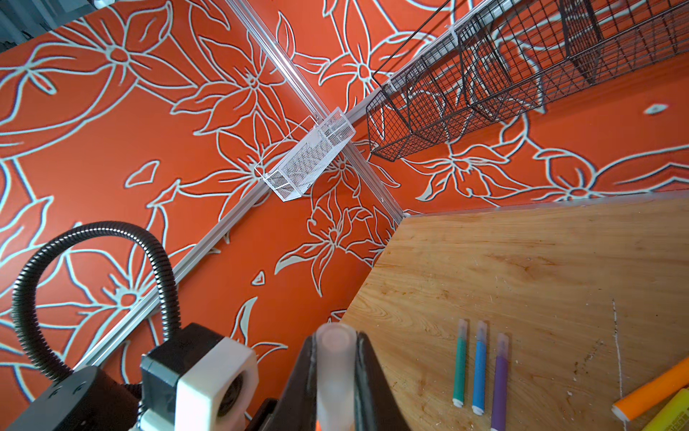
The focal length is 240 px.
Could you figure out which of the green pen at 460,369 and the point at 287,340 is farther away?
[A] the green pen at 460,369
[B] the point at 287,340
[B]
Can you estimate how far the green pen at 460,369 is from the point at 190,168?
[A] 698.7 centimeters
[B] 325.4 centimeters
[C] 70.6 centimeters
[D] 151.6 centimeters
[C]
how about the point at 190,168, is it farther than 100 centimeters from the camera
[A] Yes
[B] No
[B]
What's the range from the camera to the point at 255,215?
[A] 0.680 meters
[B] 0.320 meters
[A]
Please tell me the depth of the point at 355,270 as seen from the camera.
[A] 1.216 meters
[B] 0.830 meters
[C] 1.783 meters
[B]
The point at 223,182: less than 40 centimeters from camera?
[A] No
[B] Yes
[A]
